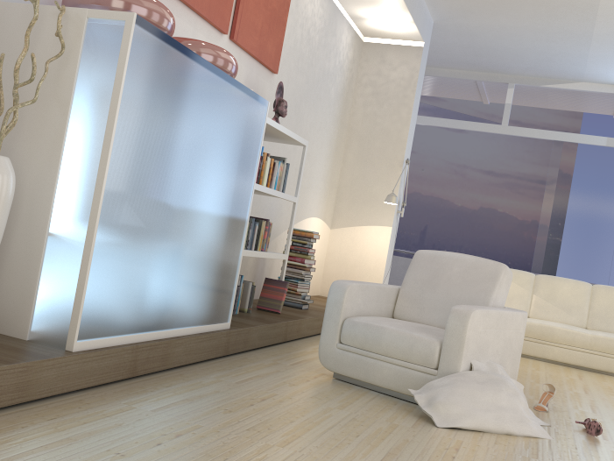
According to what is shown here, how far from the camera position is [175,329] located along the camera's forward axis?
397cm

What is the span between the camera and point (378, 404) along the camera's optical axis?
406 centimetres

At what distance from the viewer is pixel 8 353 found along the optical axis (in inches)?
112

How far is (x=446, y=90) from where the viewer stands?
12.4 metres

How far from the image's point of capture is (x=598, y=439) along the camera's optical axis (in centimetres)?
423

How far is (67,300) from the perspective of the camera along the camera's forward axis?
123 inches

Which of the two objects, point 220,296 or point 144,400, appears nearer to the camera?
point 144,400

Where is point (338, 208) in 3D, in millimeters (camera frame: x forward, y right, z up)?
(9083, 365, 262)

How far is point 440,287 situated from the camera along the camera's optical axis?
487 cm

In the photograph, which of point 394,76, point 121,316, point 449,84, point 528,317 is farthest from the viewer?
point 449,84

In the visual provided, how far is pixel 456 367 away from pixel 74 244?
2102 mm

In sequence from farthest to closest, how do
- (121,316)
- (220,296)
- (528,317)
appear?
(528,317)
(220,296)
(121,316)

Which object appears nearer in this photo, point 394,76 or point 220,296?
point 220,296

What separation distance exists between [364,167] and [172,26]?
5598 millimetres

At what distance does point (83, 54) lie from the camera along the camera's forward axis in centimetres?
317

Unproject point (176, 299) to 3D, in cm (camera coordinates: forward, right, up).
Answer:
(392, -66, -35)

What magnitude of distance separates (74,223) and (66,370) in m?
0.59

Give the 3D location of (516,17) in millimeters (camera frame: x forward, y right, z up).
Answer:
(8592, 2292, 2340)

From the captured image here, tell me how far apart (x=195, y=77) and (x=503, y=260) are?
14448 mm

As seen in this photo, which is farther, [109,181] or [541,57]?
[541,57]

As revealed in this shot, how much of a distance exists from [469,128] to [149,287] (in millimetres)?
8424

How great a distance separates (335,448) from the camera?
303cm

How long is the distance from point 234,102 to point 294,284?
296 centimetres
